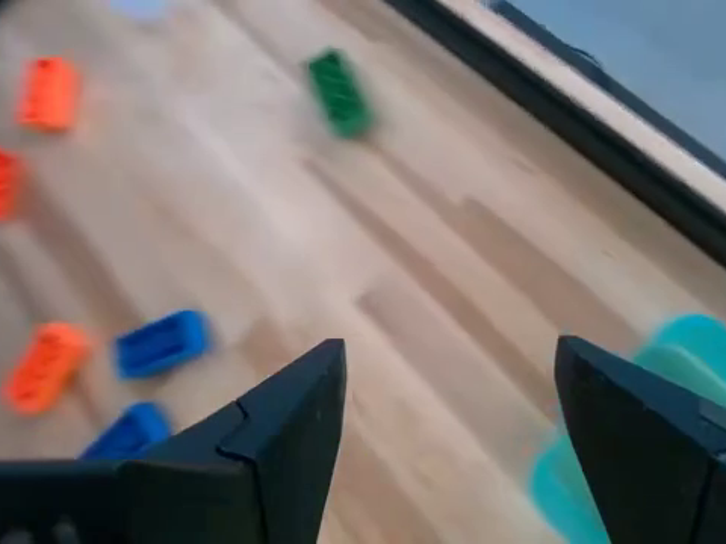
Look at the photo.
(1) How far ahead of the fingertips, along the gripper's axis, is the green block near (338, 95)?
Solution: Roughly 0.297 m.
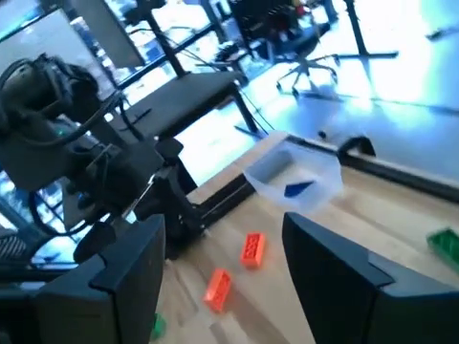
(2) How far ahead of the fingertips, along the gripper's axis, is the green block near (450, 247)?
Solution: Roughly 0.244 m.
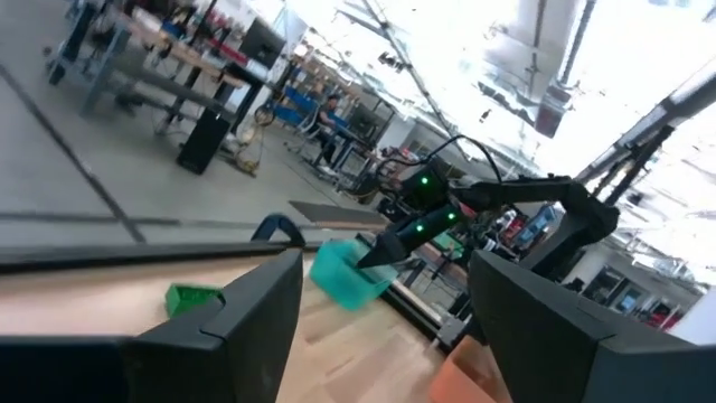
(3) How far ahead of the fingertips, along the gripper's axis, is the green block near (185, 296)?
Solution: Roughly 0.235 m.
